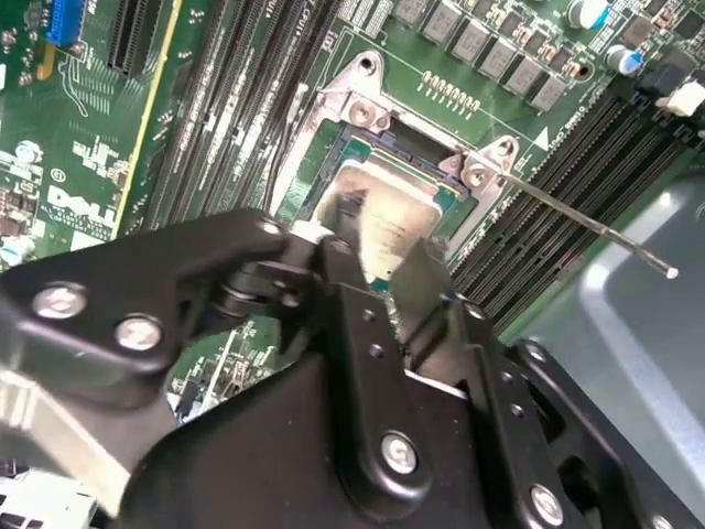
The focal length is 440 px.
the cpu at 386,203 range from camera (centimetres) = 16
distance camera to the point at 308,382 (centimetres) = 8
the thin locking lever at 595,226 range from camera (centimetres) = 11
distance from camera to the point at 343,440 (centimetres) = 7
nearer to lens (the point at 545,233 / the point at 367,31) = point at 367,31
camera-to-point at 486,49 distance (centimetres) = 13
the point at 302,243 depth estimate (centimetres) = 12
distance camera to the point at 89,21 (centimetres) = 13
